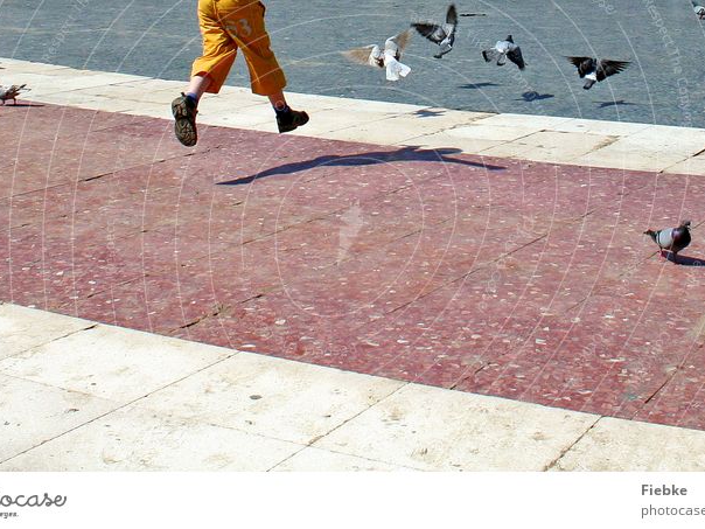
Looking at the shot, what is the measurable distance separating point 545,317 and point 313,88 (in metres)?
8.03

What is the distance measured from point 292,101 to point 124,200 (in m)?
4.37

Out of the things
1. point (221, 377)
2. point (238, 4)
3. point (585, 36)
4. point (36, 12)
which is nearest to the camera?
point (221, 377)

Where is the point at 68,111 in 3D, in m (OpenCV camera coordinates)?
(-3.11, -1.67, 13.22)

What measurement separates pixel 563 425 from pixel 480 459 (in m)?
0.50

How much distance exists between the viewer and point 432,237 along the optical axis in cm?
837

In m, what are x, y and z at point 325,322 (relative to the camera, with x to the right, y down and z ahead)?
(-0.16, 0.33, 6.85)

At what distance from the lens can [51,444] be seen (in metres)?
5.41

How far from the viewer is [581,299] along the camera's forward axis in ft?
23.3

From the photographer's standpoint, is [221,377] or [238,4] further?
[238,4]

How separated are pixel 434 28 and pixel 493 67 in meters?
0.91

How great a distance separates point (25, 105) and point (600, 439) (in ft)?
32.6

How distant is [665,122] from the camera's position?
39.3ft

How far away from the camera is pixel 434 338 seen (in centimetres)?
657

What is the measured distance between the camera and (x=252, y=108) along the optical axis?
13.1 metres

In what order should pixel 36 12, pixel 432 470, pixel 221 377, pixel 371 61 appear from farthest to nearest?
pixel 36 12
pixel 371 61
pixel 221 377
pixel 432 470

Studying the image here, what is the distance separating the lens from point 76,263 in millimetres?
7995

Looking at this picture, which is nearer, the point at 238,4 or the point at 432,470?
the point at 432,470

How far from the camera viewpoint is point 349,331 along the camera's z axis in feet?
22.0

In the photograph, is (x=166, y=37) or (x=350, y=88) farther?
(x=166, y=37)

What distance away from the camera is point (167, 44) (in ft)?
59.1

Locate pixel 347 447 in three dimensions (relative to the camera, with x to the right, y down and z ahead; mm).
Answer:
(-23, 803, 5293)

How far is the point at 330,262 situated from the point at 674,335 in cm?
238
